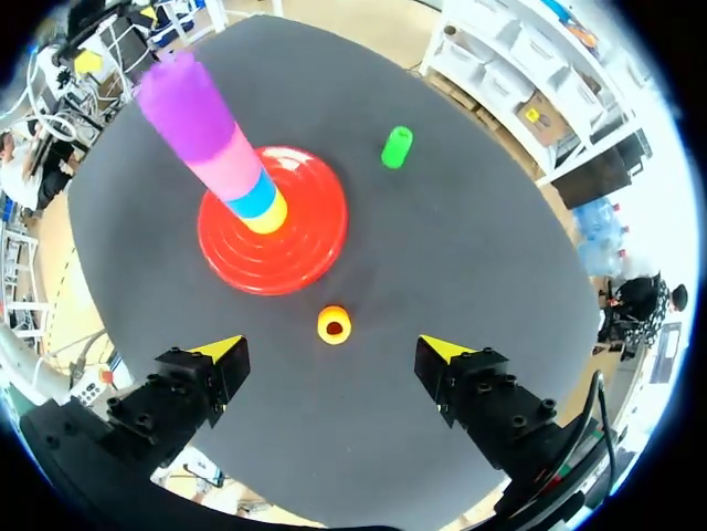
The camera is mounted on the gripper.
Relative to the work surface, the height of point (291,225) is 2.2 cm.
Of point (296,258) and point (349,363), point (349,363) is lower.
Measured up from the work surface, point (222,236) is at 2.4 cm.
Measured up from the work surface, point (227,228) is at 2.4 cm.
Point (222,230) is 2.4 cm above the work surface.
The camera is 24.7 cm above the work surface.
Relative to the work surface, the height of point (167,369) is 18.4 cm.
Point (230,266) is 2.3 cm above the work surface.
